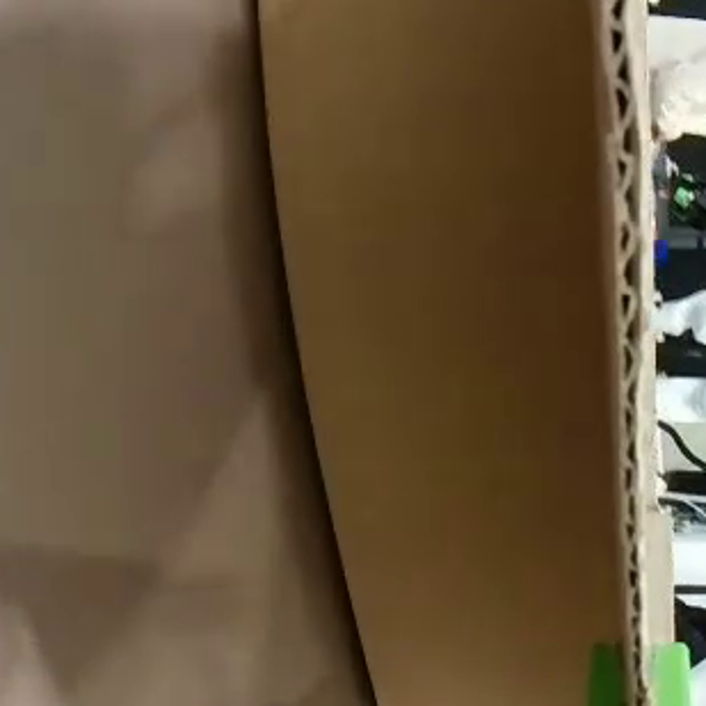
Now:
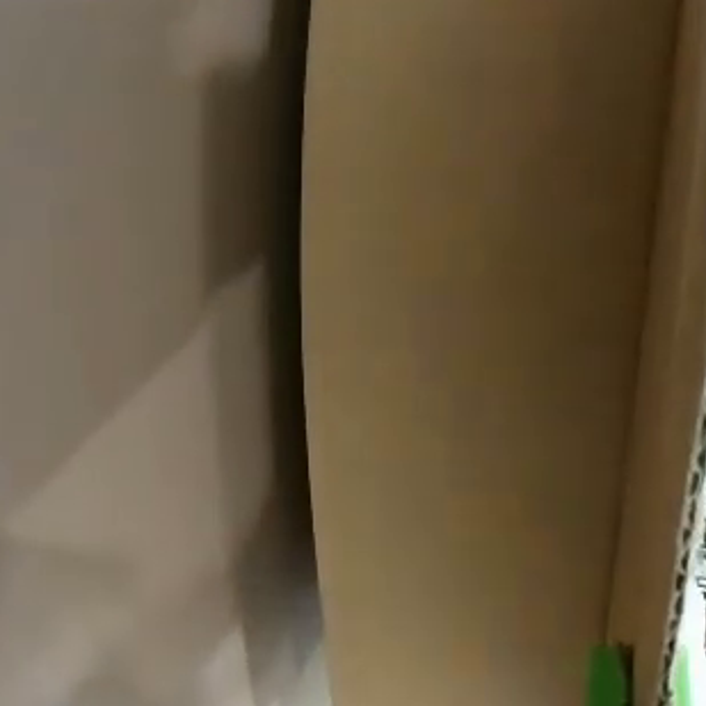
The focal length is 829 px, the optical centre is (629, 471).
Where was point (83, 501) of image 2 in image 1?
out of view
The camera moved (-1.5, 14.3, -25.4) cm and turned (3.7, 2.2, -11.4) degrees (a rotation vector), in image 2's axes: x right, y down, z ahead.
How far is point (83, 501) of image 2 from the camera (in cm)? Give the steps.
In image 1: out of view, so can't triangulate
Estimated depth ~ 16.2 cm
